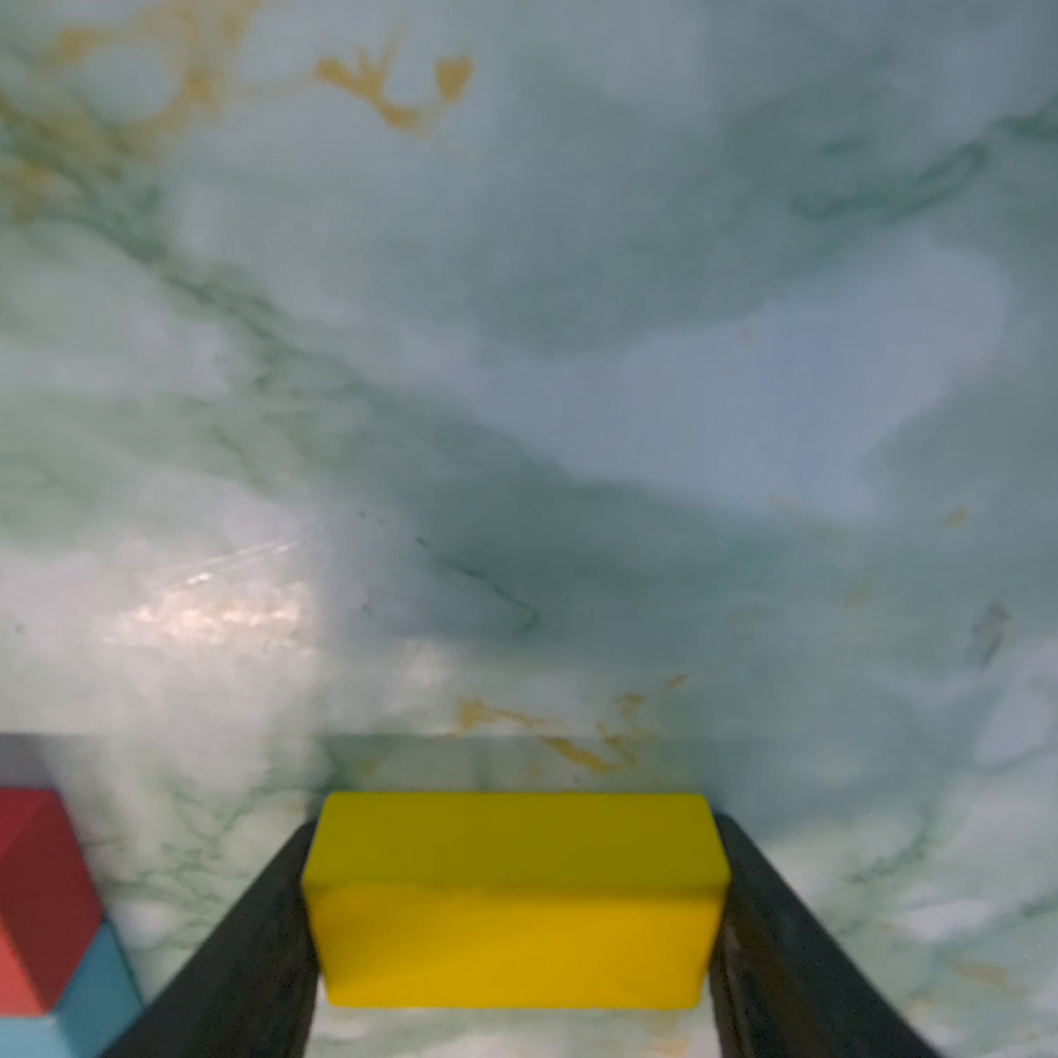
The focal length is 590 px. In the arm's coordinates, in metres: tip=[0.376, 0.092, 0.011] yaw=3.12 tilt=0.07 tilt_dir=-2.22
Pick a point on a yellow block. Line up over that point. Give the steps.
Yellow block: at (513, 897)
Going straight down, the gripper lands at: (498, 855)
Error right in the image ≈ 0.001 m
Error up in the image ≈ 0.010 m, after correcting for the viewing angle (in raw pixels, the point is below the landing spot)
Image right, in the arm's axes = (cos(yaw), sin(yaw)) = (cos(3.12), sin(3.12)) = (-1.000, 0.022)
Image up, in the arm's axes = (-sin(yaw), cos(yaw)) = (-0.022, -1.000)
Move = error right × image right + error up × image up = 0.001 × (-1.000, 0.022) + 0.010 × (-0.022, -1.000) = (-0.001, -0.010) m
Target = tip + move = (0.376, 0.092) + (-0.001, -0.010) = (0.375, 0.082) m
Distance to move = √((-0.001)² + (-0.010)²) = 0.010 m
Lined up before moving (within 0.02 m)? 0.010 < 0.02, so yes
